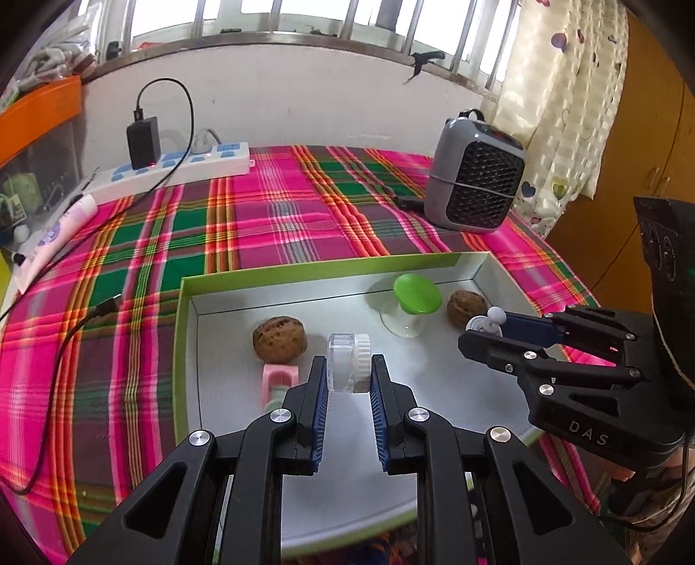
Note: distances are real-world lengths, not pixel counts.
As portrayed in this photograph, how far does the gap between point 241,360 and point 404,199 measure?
263mm

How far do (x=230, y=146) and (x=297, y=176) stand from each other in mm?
117

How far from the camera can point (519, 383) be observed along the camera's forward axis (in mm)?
107

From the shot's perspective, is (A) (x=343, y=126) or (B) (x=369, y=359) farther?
(A) (x=343, y=126)

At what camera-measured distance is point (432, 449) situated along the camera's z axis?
61mm

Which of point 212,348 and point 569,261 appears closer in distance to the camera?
point 212,348

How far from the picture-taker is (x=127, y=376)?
0.391 ft

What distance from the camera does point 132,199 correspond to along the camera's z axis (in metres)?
0.24

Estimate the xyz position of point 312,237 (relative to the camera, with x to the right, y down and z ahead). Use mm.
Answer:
(-31, -52, 235)

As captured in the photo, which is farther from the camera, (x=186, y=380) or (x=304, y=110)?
(x=304, y=110)

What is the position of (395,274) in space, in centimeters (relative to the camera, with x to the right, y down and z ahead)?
(3.5, -1.5, 19.3)

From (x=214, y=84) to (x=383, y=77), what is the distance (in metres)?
0.33

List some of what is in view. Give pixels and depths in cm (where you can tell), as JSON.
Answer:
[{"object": "grey fan heater", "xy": [473, 178], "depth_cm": 23.8}, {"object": "tube", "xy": [52, 235]}, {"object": "white lid", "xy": [363, 363], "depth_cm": 11.2}, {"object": "green-capped clear stand", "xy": [414, 298]}]

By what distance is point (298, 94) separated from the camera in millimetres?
392

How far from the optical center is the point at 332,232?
0.25 metres

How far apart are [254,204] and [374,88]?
39.6cm

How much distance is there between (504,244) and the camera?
1.011ft

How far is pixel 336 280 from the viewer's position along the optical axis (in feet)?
0.58
